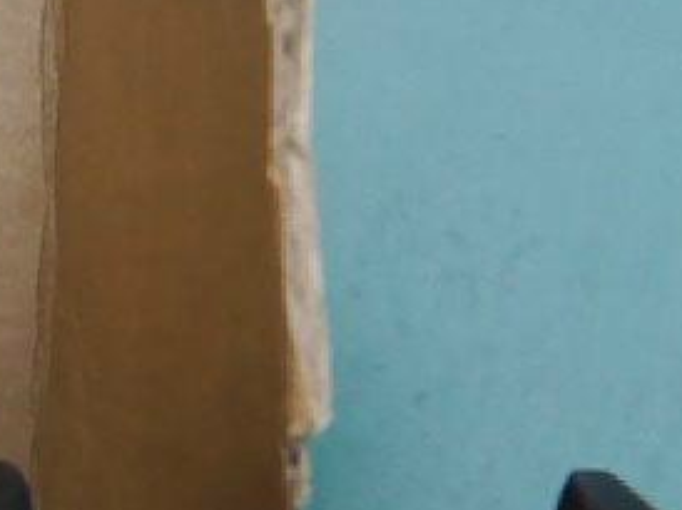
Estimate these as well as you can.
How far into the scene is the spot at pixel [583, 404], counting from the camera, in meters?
0.211
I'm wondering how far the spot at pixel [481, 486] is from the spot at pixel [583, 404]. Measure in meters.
0.022
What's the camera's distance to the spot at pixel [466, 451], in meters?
0.206
